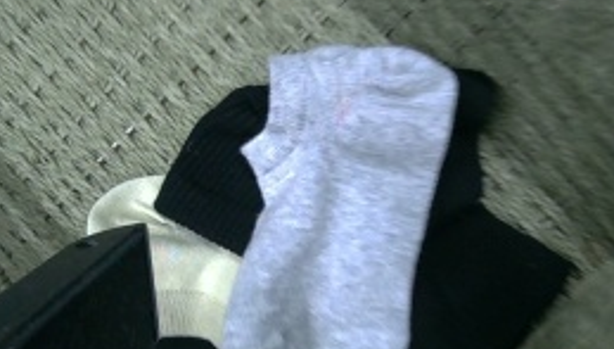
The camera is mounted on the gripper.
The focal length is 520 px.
Relative to the camera, point 593,262 sits at a depth of 7.9 in.
Relative to the camera, point 560,84 sits at a depth of 8.3 in.
Relative to the camera, the light grey sock seen at 344,233 sits at a depth of 7.4 in.
